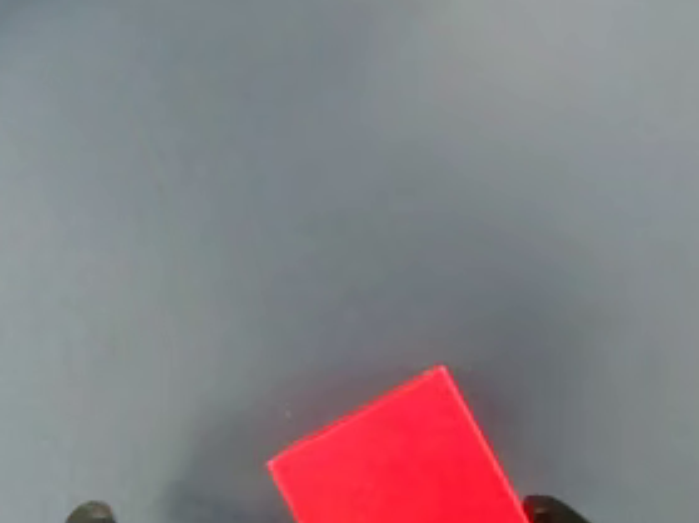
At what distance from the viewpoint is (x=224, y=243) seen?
0.472ft

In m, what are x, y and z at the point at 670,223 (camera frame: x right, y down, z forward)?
(0.077, -0.009, 0.142)

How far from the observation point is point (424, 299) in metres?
0.142

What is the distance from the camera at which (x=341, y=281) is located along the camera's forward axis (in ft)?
0.468

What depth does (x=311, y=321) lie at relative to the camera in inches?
5.59

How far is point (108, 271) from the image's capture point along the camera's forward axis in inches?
5.65

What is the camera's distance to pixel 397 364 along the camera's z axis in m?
0.140

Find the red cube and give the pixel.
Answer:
(397,501)

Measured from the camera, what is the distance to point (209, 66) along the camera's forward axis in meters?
0.147

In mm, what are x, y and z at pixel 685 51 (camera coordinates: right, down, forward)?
(80, -50, 145)

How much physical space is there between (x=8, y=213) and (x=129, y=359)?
41mm

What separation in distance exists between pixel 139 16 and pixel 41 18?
21 mm

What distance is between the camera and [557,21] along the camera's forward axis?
0.146m

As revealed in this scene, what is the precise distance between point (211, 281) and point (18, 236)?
1.65 inches

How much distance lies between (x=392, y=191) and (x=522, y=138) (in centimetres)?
3.3
